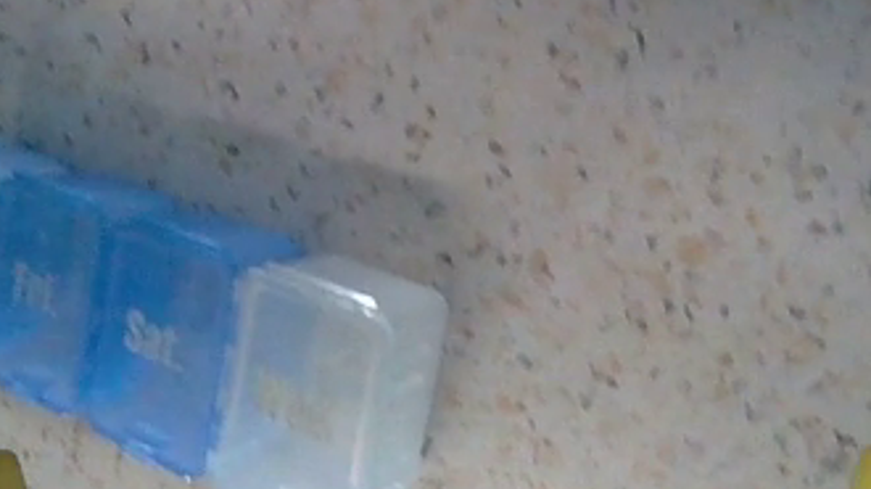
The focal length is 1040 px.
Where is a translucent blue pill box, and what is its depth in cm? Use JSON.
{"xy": [249, 363], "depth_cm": 16.1}
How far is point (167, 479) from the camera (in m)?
0.200
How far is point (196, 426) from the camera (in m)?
0.165
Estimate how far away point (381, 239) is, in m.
0.175
